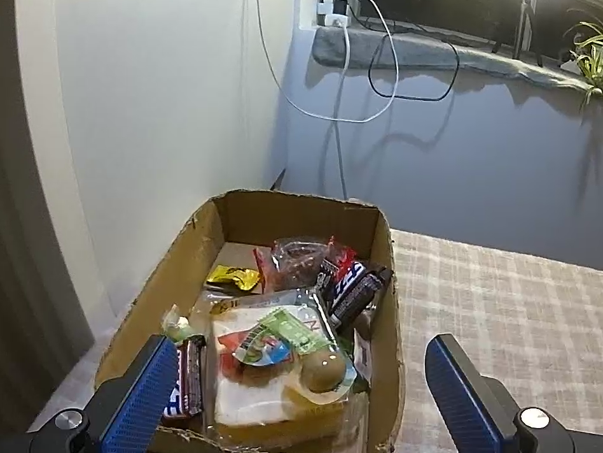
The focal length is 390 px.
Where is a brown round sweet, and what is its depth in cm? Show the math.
Location: (321, 365)
Endpoints: (300, 371), (344, 370)
Size in pixels = √((344 − 300)² + (371 − 370)²) = 44 px
Real size ≈ 2.6 cm
Distance from the camera = focal length × real size ÷ size in pixels = 390 × 2.6 ÷ 44 = 23.0 cm
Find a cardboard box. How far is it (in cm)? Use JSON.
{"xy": [261, 218], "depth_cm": 39.6}
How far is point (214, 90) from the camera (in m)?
0.459
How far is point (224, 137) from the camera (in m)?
0.528
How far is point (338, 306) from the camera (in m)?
0.295
